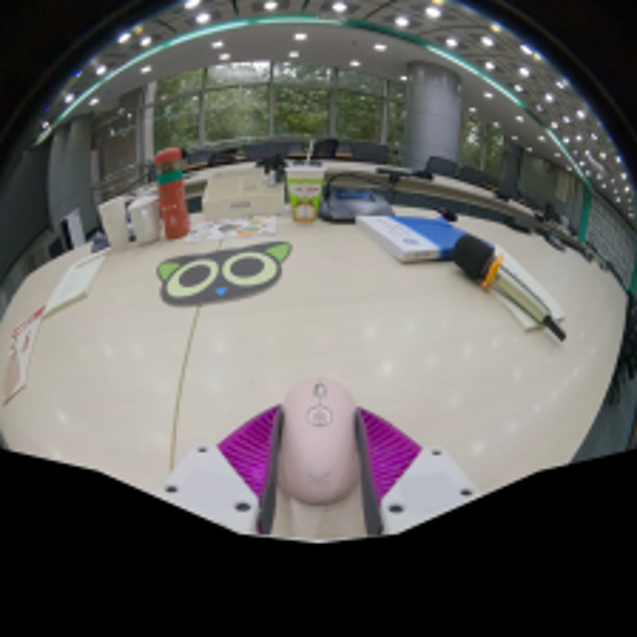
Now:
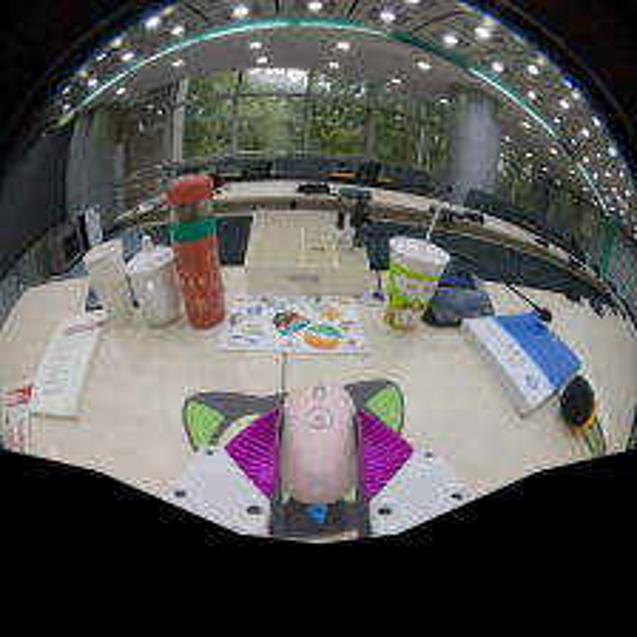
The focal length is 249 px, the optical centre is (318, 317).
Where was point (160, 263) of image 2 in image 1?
[150, 201]
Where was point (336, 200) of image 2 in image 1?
hidden
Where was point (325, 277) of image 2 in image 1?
[254, 202]
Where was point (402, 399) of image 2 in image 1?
[290, 248]
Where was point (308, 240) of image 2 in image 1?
[244, 183]
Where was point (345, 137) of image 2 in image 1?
[312, 120]
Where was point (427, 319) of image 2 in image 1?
[325, 217]
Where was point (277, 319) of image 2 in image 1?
[221, 228]
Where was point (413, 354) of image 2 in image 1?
[309, 233]
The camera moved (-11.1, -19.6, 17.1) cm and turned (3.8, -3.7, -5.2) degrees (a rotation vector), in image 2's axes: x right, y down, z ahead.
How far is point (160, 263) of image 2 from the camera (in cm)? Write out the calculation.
Same point in image 1: (150, 201)
Lens distortion: too large to triangulate
Estimated depth ≈ 29.8 cm
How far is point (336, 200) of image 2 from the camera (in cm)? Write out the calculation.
Same point in image 1: hidden, so can't triangulate
Estimated depth ≈ 132.6 cm
